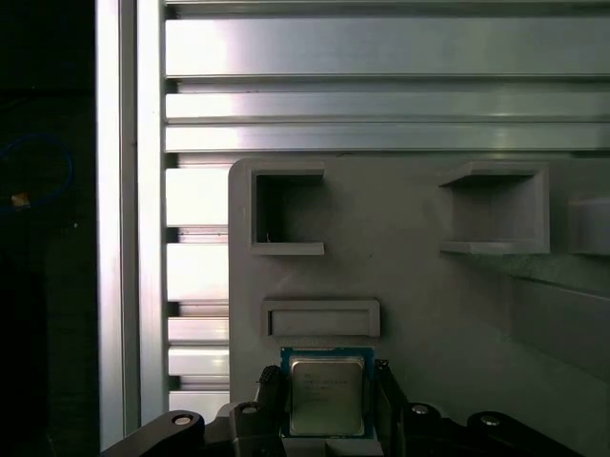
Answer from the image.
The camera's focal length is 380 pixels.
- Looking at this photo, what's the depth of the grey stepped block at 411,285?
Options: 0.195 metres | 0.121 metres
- 0.195 metres
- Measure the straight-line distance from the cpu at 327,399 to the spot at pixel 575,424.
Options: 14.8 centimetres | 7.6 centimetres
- 14.8 centimetres
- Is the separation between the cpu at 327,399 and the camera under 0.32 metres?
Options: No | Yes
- Yes
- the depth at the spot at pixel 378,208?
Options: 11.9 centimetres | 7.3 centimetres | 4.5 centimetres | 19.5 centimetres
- 19.5 centimetres
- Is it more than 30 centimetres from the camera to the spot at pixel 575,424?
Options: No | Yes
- No
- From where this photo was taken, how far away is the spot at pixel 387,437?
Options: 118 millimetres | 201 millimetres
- 118 millimetres
